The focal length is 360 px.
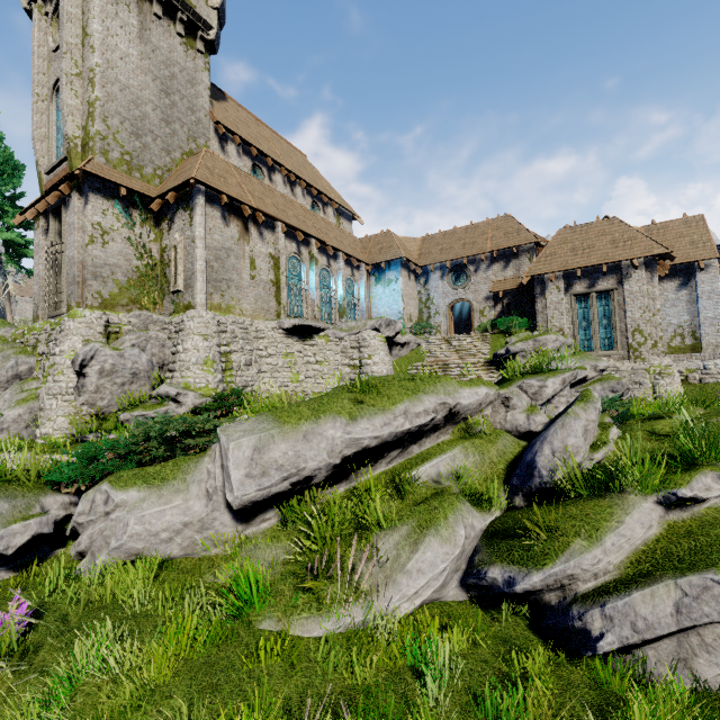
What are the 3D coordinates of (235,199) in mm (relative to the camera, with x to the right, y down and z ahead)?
(-6021, -7765, 17438)

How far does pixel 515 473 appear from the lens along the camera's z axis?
7.43 meters

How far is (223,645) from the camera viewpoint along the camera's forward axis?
15.8ft

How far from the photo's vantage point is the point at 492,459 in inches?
325

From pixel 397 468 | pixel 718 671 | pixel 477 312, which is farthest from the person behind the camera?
pixel 477 312

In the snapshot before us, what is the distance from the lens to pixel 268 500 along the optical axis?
6.88 meters

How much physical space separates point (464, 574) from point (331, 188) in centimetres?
3256

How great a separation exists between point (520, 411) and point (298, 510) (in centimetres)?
581

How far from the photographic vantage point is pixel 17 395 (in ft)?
45.9

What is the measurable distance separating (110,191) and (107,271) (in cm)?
364

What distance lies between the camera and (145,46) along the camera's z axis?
1773cm

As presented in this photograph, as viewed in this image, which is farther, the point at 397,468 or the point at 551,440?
the point at 397,468

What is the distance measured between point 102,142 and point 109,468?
1567 cm

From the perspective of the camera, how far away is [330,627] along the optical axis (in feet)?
17.4

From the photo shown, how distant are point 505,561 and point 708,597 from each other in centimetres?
233

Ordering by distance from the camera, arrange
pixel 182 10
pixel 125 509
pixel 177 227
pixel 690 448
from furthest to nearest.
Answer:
pixel 182 10 → pixel 177 227 → pixel 125 509 → pixel 690 448

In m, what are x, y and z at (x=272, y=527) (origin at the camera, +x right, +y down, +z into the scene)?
(-1.75, 3.35, 7.21)

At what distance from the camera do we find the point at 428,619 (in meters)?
5.41

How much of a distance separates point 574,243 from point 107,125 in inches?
994

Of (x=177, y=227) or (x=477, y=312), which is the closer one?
(x=177, y=227)

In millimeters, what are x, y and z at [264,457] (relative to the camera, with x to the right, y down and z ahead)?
(-1805, 1848, 6836)

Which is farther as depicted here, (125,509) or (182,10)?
(182,10)

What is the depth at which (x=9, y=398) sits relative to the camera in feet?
45.5
